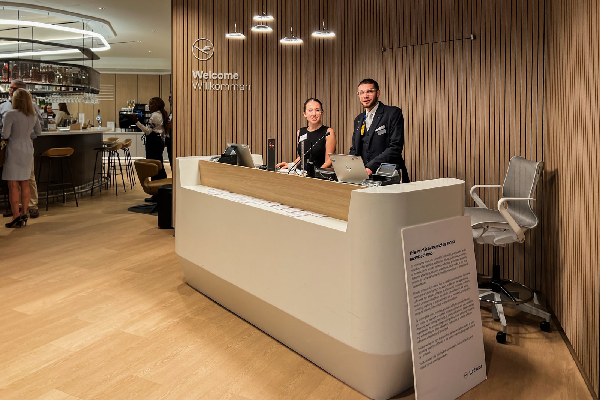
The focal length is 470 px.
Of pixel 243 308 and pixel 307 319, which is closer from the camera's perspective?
pixel 307 319

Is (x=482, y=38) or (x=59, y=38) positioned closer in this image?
(x=482, y=38)

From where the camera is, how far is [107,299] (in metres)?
4.20

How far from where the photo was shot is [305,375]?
116 inches

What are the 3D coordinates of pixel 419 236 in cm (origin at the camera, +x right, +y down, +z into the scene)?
(66, 20, 255)

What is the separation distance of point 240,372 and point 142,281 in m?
2.12

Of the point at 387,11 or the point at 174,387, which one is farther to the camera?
the point at 387,11

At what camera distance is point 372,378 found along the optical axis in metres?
2.65

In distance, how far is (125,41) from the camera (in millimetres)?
13508

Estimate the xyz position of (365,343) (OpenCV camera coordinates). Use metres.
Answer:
(0.36, 0.79, 2.57)

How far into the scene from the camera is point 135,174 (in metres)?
13.8

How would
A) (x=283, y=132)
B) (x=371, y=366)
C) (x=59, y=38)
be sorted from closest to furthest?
1. (x=371, y=366)
2. (x=283, y=132)
3. (x=59, y=38)

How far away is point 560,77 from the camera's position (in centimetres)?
371

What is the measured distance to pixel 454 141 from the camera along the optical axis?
498cm

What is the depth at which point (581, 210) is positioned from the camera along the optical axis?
3.09m

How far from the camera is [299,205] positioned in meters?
3.36

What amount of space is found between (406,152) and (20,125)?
557 cm

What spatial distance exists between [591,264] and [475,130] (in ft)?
7.28

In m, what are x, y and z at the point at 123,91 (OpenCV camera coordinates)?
(-7.24, -4.45, 19.12)

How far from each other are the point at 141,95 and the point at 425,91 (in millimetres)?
16260

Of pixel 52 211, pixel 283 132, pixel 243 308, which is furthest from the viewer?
pixel 52 211

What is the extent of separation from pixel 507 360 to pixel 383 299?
1.28 metres

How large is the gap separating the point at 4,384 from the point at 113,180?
389 inches
